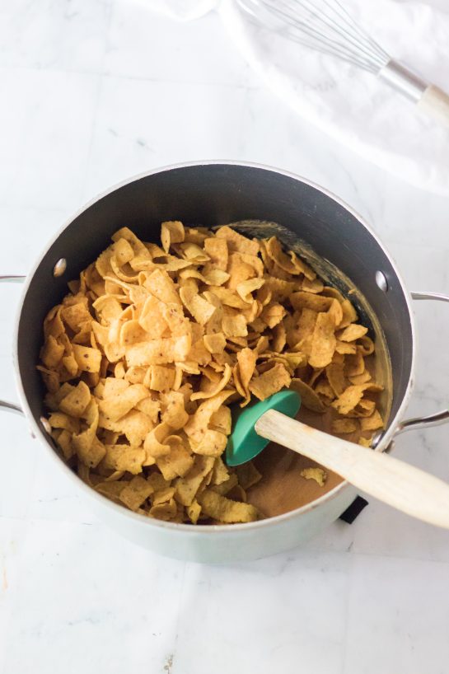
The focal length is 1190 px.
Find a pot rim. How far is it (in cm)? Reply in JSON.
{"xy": [180, 525], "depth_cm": 66.2}
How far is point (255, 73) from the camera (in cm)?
93.2
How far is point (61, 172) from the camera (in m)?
0.908
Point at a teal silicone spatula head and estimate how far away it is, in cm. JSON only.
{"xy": [247, 422], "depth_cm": 74.0}
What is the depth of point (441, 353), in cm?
86.0
